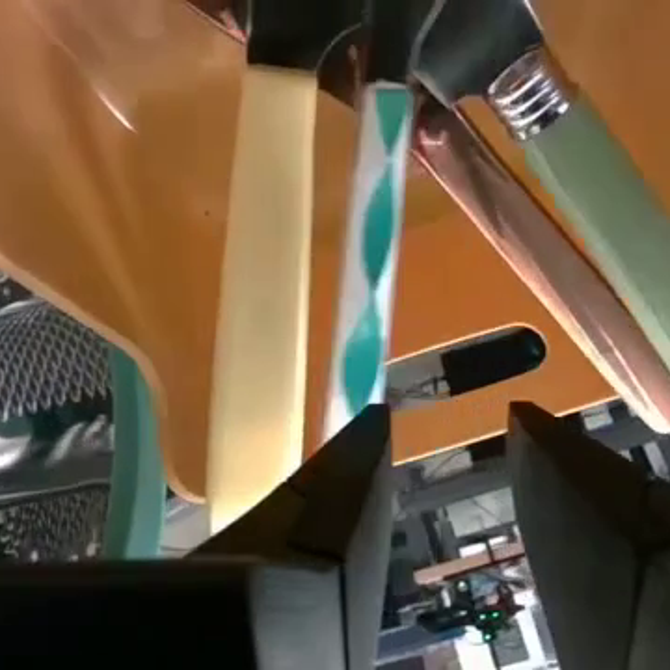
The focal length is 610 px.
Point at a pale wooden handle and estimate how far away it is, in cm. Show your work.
Pixel: (259, 363)
Opposite edges: (219, 298), (307, 303)
Apparent span = √((307 - 219)² + (303 - 298)²) = 88 px
Real span ≈ 1.4 cm
Depth = focal length · real span / apparent span = 610 · 1.4 / 88 = 9.7 cm
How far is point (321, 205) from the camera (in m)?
0.167
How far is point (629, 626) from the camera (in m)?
0.064
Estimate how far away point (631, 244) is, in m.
0.108
